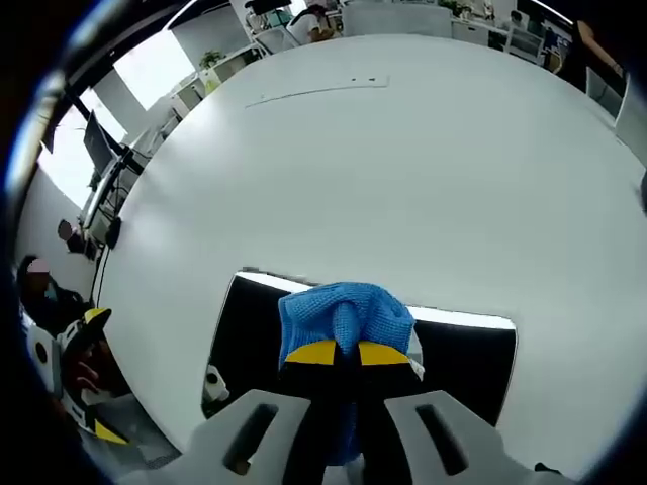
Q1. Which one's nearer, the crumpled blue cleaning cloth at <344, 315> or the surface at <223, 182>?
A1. The crumpled blue cleaning cloth at <344, 315>.

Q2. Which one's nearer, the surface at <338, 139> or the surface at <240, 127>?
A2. The surface at <338, 139>.

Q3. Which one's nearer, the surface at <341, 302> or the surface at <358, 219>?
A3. The surface at <341, 302>.

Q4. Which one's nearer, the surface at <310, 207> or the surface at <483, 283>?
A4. The surface at <483, 283>.

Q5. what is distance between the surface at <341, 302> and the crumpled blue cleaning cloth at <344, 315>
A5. About 0.3 inches.

